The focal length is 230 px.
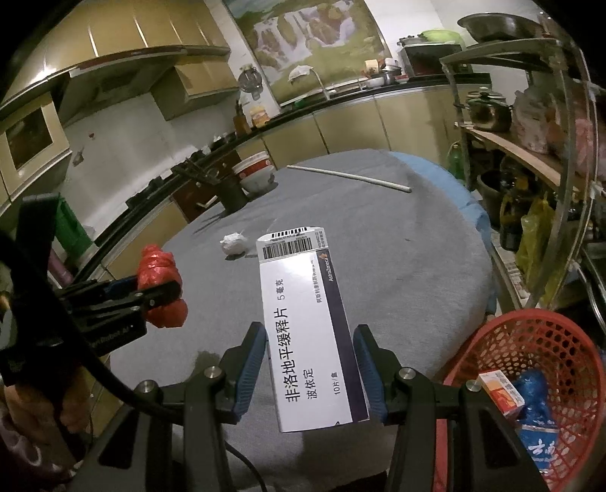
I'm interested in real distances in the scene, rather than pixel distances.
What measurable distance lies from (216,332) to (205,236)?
0.385m

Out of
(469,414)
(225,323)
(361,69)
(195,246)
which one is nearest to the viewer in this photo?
(469,414)

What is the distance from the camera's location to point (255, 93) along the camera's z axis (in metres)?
1.707

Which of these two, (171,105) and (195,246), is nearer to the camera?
(195,246)

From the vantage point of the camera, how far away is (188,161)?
1.965 ft

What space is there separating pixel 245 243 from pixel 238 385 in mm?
372

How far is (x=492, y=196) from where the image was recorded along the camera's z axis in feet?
2.083

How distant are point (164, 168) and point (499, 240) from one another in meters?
1.991

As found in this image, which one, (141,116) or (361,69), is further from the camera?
(361,69)

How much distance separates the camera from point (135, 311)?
118mm

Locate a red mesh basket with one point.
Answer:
[530,341]

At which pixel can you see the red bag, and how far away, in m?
[159, 265], 0.183 m

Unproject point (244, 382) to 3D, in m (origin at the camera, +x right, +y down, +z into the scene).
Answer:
(-0.024, 0.046, 0.081)

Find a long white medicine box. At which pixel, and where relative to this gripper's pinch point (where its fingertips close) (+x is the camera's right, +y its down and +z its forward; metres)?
(307,333), offset (-0.001, -0.001, -0.011)

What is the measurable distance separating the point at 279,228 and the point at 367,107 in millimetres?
1292

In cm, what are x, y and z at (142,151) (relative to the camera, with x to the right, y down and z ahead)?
(-113.5, -79.5, 116.5)

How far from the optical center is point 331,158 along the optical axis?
0.684m

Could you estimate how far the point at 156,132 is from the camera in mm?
1245

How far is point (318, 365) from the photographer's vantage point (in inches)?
4.32

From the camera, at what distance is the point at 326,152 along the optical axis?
4.906ft
